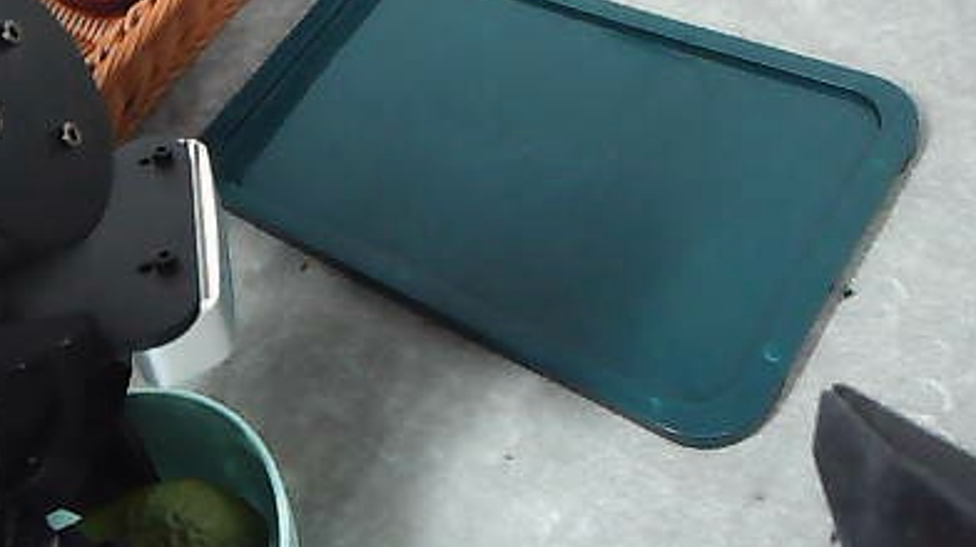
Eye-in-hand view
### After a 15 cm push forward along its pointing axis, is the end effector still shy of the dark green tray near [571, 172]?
Yes

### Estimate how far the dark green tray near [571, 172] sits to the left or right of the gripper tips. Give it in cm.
Should be 6.6 cm right.

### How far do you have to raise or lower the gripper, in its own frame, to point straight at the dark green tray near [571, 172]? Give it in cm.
Go 9.4 cm down.

